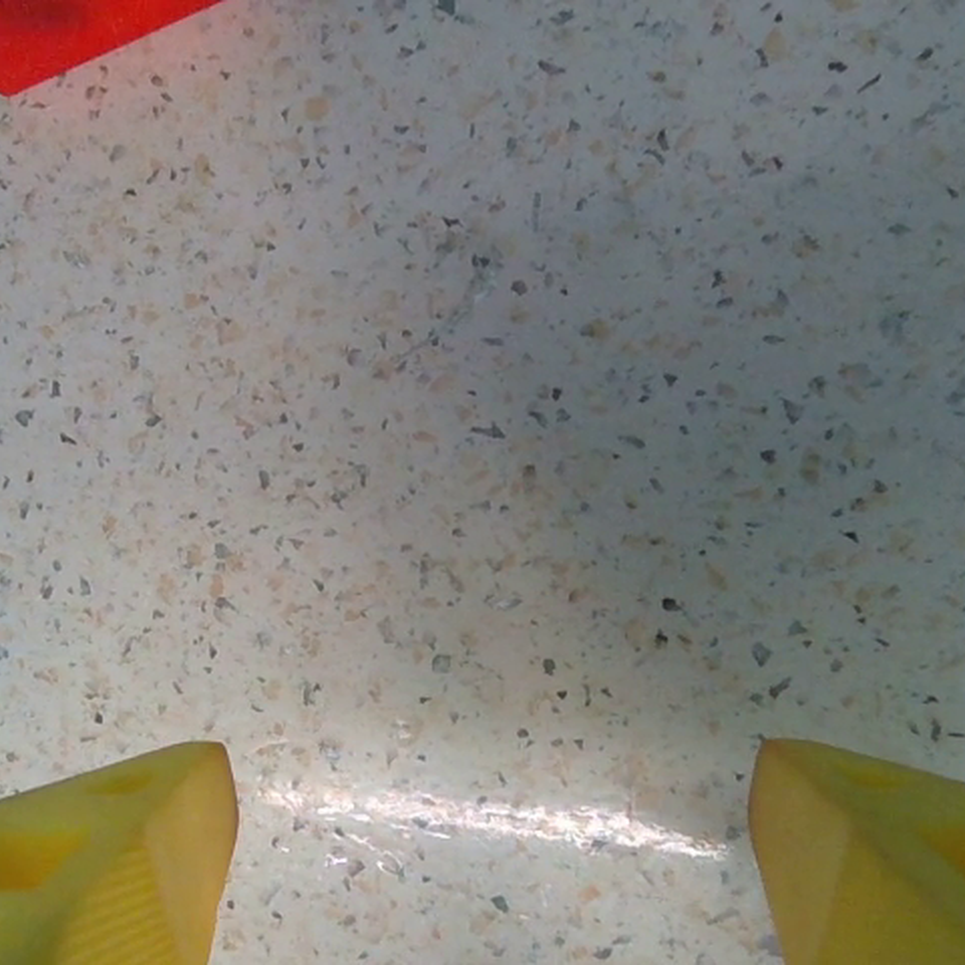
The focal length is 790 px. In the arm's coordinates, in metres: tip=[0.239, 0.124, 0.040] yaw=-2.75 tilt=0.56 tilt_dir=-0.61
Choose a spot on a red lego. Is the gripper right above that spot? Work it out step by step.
Red lego: at (9, 45)
Spot straight below the gripper: (553, 713)
Offset right in the image: about -0.093 m
Offset up in the image: about 0.114 m
Image right, in the arm's axes = (cos(yaw), sin(yaw)) = (cos(-2.75), sin(-2.75)) = (-0.924, -0.382)
Image up, in the arm's axes = (-sin(yaw), cos(yaw)) = (0.382, -0.924)
Move = offset right * image right + offset up * image up = -0.093 * (-0.924, -0.382) + 0.114 * (0.382, -0.924) = (0.129, -0.070) m
Target = tip + move = (0.239, 0.124) + (0.129, -0.070) = (0.368, 0.054) m
Distance to move = sqrt(0.129^2 + (-0.070)^2) = 0.147 m
Lined up (within 0.02 m)? 0.147 >= 0.02, so no
